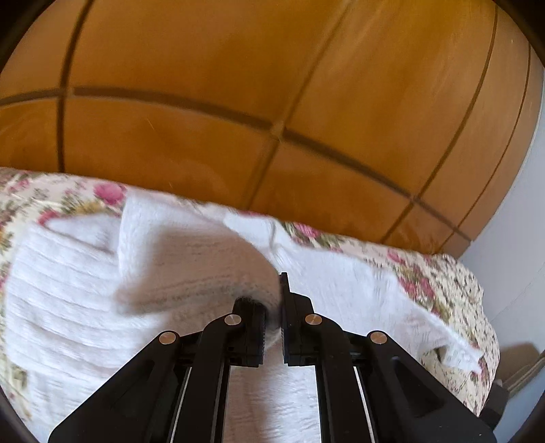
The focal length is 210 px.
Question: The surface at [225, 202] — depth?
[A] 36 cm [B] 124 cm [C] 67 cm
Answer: A

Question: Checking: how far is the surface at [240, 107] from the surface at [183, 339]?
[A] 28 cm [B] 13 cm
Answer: A

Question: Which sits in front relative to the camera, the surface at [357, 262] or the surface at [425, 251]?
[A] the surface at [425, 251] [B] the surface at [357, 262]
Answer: B

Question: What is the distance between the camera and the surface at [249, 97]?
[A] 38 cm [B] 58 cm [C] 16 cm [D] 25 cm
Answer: D

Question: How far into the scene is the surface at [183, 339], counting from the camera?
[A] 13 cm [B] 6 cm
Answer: B

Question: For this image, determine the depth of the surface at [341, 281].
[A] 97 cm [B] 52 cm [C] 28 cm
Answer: C

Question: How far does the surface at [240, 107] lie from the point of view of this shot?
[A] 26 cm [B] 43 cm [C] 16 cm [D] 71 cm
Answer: A

